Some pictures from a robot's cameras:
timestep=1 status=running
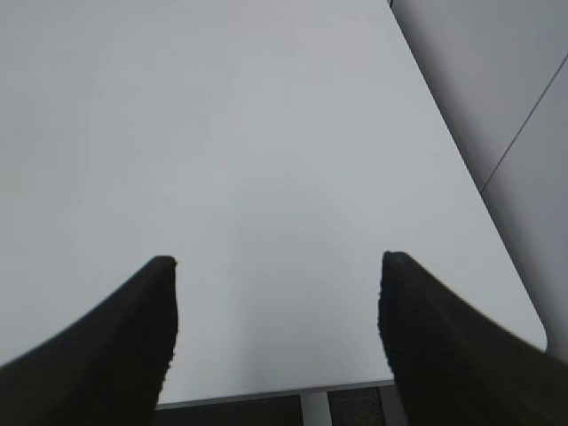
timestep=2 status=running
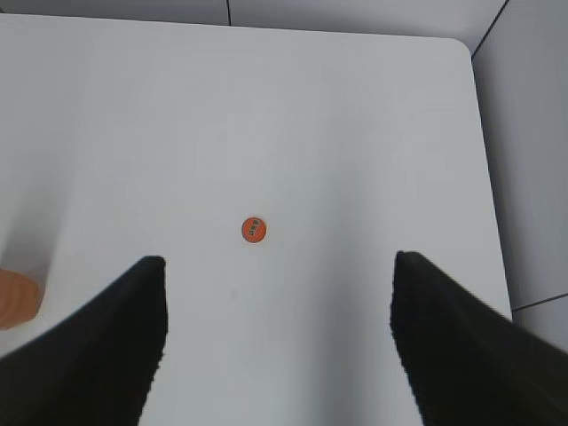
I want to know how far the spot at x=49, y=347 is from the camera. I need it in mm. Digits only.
75
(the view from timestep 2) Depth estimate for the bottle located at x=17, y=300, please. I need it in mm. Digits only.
453
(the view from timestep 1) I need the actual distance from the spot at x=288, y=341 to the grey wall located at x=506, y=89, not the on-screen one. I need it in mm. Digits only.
320
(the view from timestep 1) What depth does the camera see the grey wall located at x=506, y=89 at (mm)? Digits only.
433
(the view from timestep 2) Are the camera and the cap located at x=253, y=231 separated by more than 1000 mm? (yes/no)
No
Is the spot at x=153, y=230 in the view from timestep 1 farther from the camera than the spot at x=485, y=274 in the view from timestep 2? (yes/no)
No
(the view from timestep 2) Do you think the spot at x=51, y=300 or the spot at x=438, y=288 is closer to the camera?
spot at x=438, y=288
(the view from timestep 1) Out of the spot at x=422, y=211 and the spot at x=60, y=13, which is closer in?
spot at x=422, y=211
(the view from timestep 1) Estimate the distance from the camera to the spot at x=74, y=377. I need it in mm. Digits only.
66
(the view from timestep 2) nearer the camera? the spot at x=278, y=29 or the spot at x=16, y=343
spot at x=16, y=343
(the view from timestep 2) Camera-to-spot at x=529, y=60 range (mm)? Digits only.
518
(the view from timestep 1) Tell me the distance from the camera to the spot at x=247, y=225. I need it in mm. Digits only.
419
